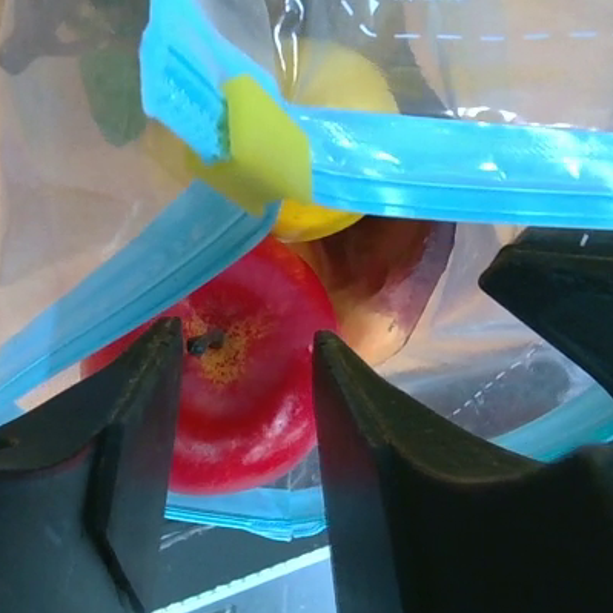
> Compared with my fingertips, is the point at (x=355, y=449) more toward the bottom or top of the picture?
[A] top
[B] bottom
[B]
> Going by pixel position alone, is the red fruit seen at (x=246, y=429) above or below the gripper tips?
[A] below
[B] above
[A]
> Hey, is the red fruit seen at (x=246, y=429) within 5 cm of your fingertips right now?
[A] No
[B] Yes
[B]
